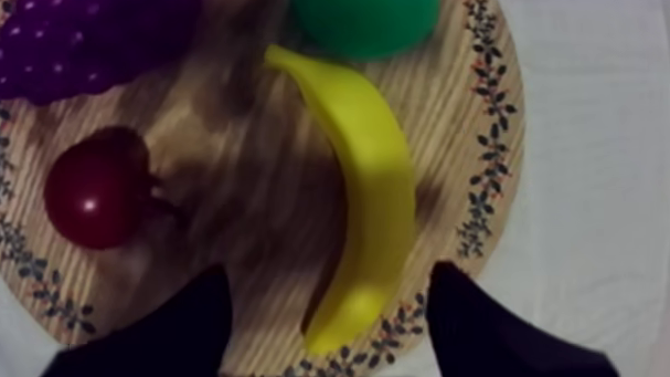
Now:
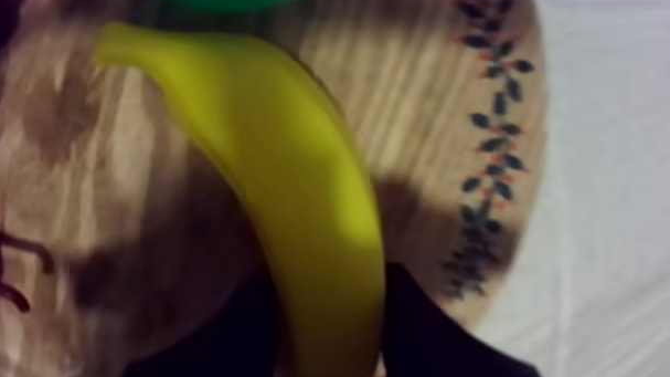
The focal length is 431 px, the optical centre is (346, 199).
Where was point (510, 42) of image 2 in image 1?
[503, 93]
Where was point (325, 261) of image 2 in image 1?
[398, 202]
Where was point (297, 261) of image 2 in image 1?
[382, 201]
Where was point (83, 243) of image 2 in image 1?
[224, 191]
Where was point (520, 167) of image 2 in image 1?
[506, 172]
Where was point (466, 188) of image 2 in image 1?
[472, 182]
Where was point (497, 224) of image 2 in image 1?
[491, 208]
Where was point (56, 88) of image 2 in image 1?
[223, 83]
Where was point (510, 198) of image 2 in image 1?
[499, 191]
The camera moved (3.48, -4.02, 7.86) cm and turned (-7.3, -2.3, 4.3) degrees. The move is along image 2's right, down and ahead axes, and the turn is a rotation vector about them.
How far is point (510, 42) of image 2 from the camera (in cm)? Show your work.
Match in image 1: (503, 93)
Lens distortion: too large to triangulate
Depth ≈ 13.3 cm
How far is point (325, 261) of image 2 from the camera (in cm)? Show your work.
Match in image 1: (398, 202)
Lens distortion: small
Without the rotation = (398, 202) rotated by (7.3, 2.3, -4.3) degrees = (414, 142)
Disparity in y = 142 - 261 = -119 px
Pixels from centre = 142 - 199 = -57 px
Depth = (focal length × move down - pixels from centre × move ahead) / disparity = (431 × (-4.02) - (-57) × 7.86) / (-119) = (-1732.62 - (-448.02)) / (-119) = -1284.6 / (-119) = 10.8 cm
